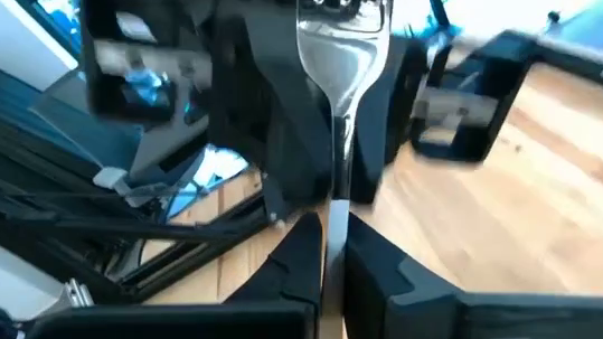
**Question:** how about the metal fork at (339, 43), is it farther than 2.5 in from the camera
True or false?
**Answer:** True

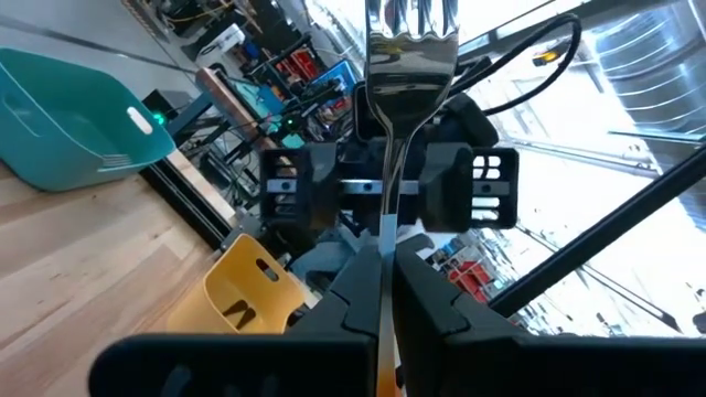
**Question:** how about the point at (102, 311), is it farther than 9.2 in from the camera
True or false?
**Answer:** True

